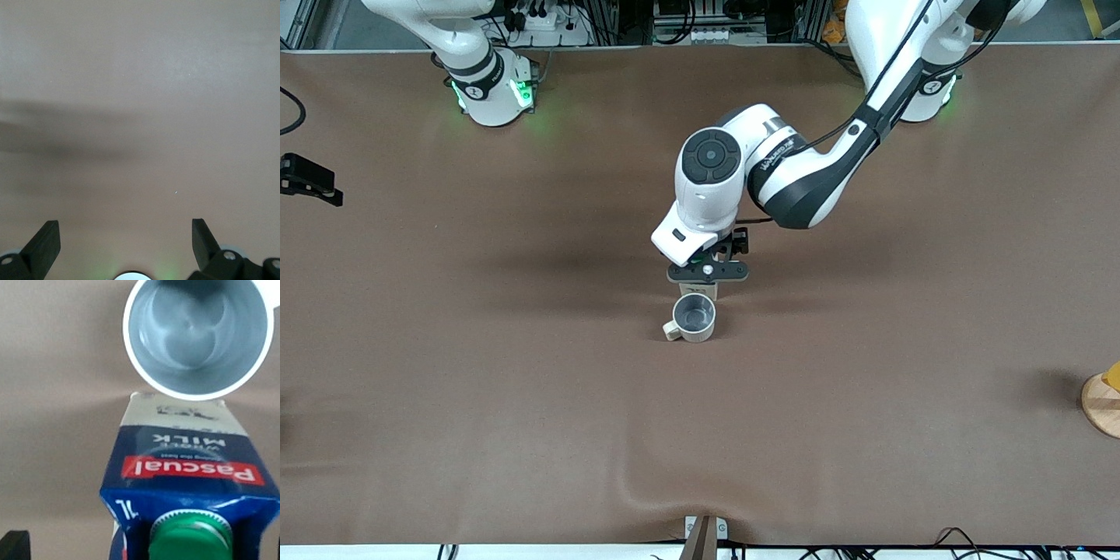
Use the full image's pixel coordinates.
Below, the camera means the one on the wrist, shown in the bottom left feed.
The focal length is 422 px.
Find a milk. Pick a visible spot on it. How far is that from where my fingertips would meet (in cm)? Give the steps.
Where the fingertips would meet: at (155, 557), depth ≈ 16.4 cm
Milk: at (189, 541), depth ≈ 14.3 cm
Ahead = object depth - fingertip depth = 14.3 - 16.4 = -2.1 cm
Right of the fingertips ≈ 1.3 cm
Down from the fingertips ≈ -1.4 cm
Straight-line distance = √(ahead² + right² + down²) = √((-2.1)² + 1.3² + (-1.4)²) = 2.8 cm
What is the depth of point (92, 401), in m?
0.34
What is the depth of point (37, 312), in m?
0.32
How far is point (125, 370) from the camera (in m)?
0.33
